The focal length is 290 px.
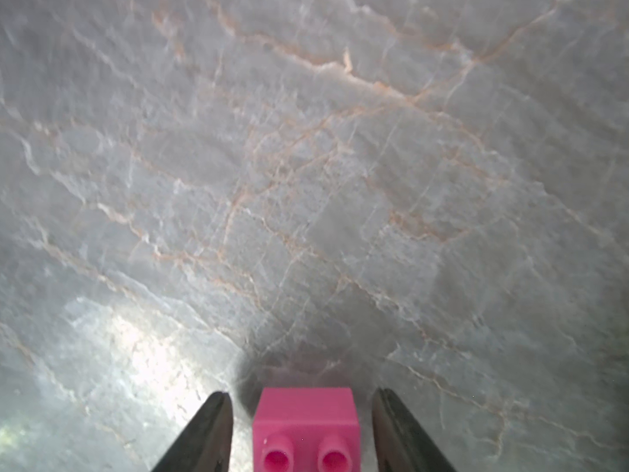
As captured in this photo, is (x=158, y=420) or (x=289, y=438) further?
(x=158, y=420)

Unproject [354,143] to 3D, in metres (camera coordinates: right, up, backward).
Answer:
(0.013, 0.030, -0.102)

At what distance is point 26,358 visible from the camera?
4.03 inches

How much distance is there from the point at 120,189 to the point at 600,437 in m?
0.186

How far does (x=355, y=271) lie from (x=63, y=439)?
0.403 feet

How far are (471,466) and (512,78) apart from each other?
125 mm

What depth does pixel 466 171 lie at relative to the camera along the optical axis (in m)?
0.102

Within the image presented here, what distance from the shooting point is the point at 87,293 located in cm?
10.2

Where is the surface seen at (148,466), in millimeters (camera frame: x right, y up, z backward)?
(-62, -79, -103)

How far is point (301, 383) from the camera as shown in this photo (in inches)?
4.05

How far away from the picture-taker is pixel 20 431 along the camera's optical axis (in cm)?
10.3

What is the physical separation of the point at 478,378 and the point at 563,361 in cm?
2.9

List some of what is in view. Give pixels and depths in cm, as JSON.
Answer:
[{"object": "small pink studded plastic brick", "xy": [306, 429], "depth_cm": 8.3}]

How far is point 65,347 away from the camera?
102 mm

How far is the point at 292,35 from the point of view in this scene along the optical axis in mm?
101

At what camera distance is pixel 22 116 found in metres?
0.101
